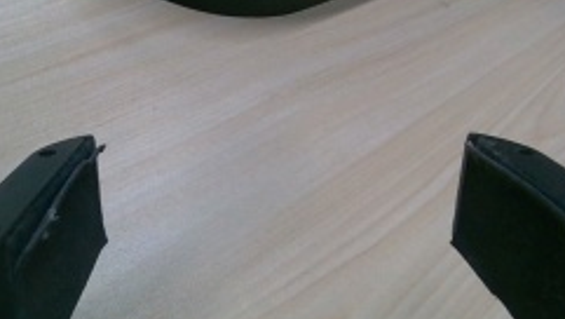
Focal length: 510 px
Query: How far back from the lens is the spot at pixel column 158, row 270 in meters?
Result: Approx. 0.148 m.
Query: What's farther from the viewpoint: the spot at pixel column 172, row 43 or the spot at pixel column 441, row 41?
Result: The spot at pixel column 441, row 41.
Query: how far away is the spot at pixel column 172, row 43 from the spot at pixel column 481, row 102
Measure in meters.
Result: Approx. 0.144 m.
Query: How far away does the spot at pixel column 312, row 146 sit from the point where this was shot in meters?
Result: Approx. 0.192 m.
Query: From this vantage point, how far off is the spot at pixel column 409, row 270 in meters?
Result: Approx. 0.182 m.
